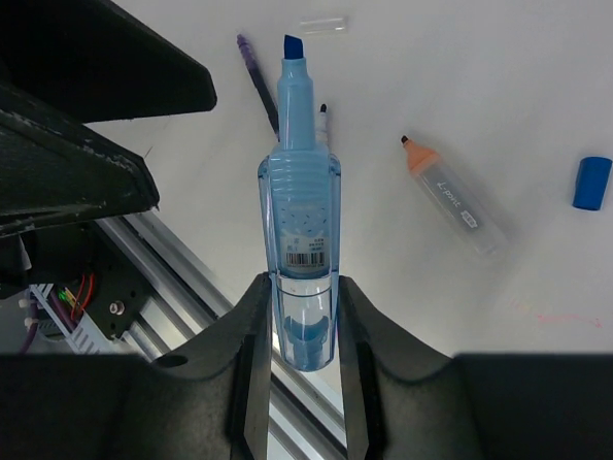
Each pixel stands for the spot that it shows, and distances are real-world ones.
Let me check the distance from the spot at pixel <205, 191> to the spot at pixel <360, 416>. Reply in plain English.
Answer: I get 12.3 in.
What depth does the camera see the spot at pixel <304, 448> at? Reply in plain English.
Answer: It's roughly 12.1 in from the lens.
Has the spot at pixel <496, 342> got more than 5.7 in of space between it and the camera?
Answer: yes
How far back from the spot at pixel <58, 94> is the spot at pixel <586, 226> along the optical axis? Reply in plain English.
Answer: Estimated 4.2 in.
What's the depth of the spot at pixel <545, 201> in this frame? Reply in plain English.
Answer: 10.1 in, roughly.
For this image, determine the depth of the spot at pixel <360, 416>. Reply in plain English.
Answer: Somewhere near 3.0 in.
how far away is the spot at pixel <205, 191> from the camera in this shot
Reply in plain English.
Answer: Somewhere near 14.4 in.
